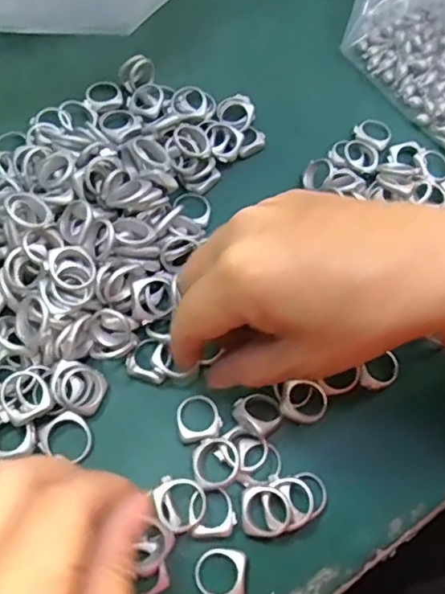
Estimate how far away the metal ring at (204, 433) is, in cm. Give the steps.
Edge pixels: (194, 395), (194, 443)
True size ≈ 2.2 cm
Apparent size = 443 - 395 = 48 px
Focal length ≈ 570 px
Distance from the camera = focal length × true size / apparent size = 570 × 2.2 / 48 = 26.1 cm
